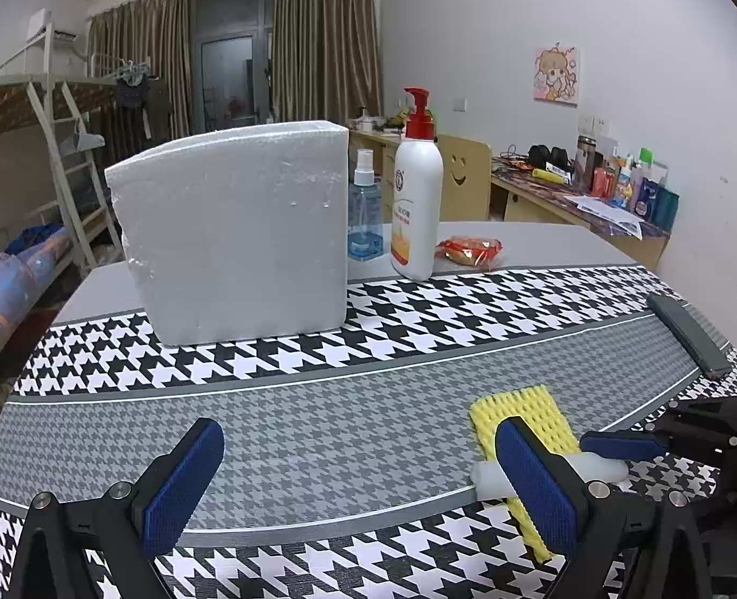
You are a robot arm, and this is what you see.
What's the 3D distance the red snack packet at column 471, row 250 to the white pump bottle at column 416, row 192?
118mm
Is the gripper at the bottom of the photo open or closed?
Open
Is the white styrofoam box at column 238, row 230 less than 100mm out from the lens? Write 1 for yes and 0 for no.
0
the red snack packet at column 471, row 250 or the white pump bottle at column 416, row 192 nearer to camera
the white pump bottle
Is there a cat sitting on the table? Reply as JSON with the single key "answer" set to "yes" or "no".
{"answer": "no"}
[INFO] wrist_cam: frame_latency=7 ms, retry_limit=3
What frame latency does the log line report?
7 ms
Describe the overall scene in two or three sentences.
A table with a black, white and grey houndstooth-patterned cover stands in a room with a bunk bed, curtains and a cluttered desk. On it are a big white foam block, a couple of bottles, a wrapped snack and a piece of yellow foam netting. Dark gripper fingers with blue pads reach in from the bottom of the view.
